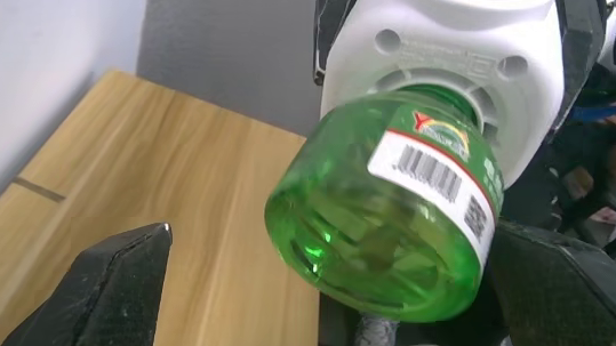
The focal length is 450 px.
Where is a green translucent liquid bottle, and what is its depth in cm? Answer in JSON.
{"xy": [383, 210], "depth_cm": 8.1}
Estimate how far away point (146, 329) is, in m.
0.086
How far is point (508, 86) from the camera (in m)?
0.098
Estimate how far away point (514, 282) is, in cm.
8.6
